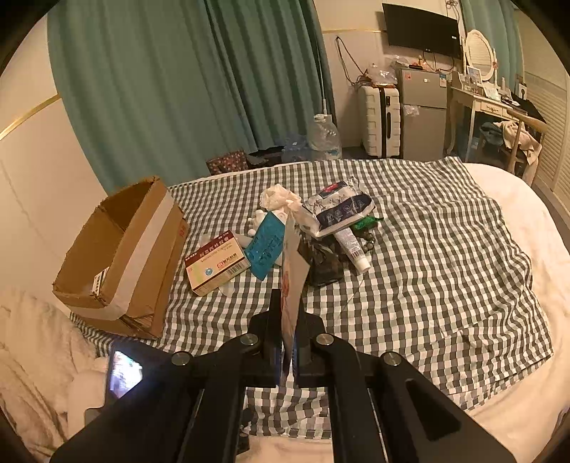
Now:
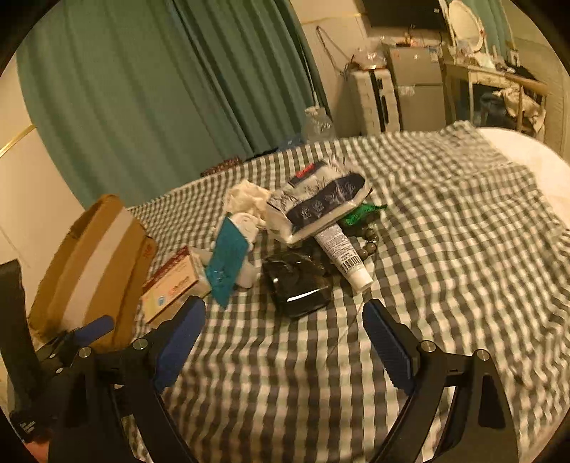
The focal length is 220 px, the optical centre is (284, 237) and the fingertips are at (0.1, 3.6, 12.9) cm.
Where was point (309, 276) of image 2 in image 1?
[329, 260]
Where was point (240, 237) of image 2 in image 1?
[281, 229]
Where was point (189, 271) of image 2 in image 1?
[236, 250]
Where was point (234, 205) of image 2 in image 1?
[269, 203]
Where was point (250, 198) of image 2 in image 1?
[284, 200]
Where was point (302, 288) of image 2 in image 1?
[324, 267]
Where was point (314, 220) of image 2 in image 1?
[335, 223]
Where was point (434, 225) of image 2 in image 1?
[414, 235]
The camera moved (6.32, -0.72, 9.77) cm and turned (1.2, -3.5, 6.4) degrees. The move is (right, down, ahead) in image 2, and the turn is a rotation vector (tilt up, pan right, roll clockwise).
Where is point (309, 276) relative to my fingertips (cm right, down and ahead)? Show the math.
Same point in image 1: (329, 260)
Lens distortion: small
With the camera's turn undone = (329, 260) rotated by (-1.2, 3.5, -6.4) degrees = (346, 259)
Shift in x = 346 - 309 = 37 px
Pixels from centre = 346 - 284 = 62 px
Depth = (focal length · move right - pixels from centre · move ahead) / shift = (220 · 6.32 - 62 · 9.77) / 37 = (1390.4 - 605.74) / 37 = 784.66 / 37 = 21.2 cm
Right of the camera = (x - centre x) · depth / focal length = (309 - 284) · 21.2 / 220 = 2.4 cm
Down from the camera = (y - centre y) · depth / focal length = (276 - 237) · 21.2 / 220 = 3.8 cm
From the fingertips = (right, down, depth) - fingertips = (2.4, 3.8, 21.2) - (0.1, 3.6, 12.9) = (2.3, 0.2, 8.3) cm
Is that point where the fingertips would close? no
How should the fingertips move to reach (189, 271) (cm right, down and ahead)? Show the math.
Same point in image 1: (236, 250)
Lens distortion: too large to triangulate
Depth by eye ≈ 24.8 cm
Right of the camera ≈ -11.5 cm
Down from the camera ≈ 4.1 cm
From the fingertips = (right, down, depth) - fingertips = (-11.5, 4.1, 24.8) - (0.1, 3.6, 12.9) = (-11.6, 0.5, 11.9) cm
Is that point where the fingertips would close? no
